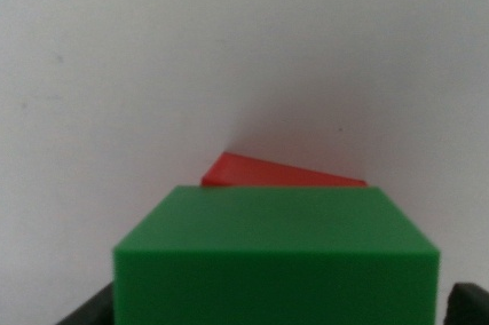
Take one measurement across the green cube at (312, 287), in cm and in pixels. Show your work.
Real size ≈ 6.0 cm
Endpoints: (115, 287), (435, 287)
Size in the image = 435 - 115 = 320 px
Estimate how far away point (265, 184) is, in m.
0.166
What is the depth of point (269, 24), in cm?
16.3
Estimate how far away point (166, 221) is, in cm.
11.1
